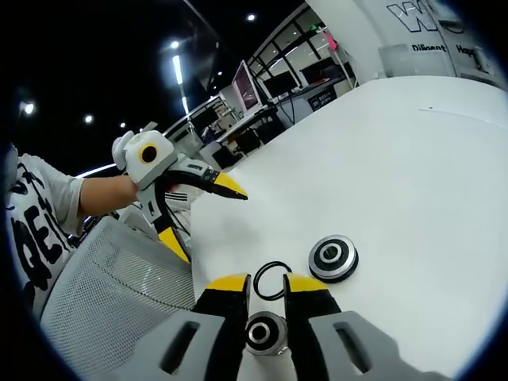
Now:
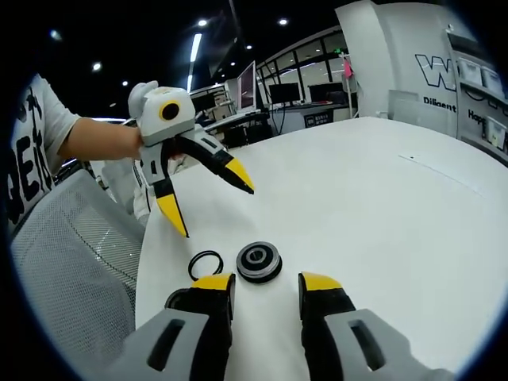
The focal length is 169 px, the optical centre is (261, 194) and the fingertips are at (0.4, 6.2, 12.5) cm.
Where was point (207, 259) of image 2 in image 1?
[273, 272]
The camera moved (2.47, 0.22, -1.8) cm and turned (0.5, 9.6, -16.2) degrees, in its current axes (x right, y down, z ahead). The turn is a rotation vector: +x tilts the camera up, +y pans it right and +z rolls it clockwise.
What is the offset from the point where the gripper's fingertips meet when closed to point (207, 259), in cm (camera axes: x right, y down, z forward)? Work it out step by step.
Match in image 1: (273, 272)
Lens distortion: too large to triangulate
Estimated depth ≈ 18.2 cm
Right of the camera ≈ -6.4 cm
Down from the camera ≈ 7.7 cm
From the fingertips = (right, down, depth) − fingertips = (-6.4, 7.7, 18.2) − (0.4, 6.2, 12.5) = (-6.8, 1.5, 5.7) cm
Between the fingers? no
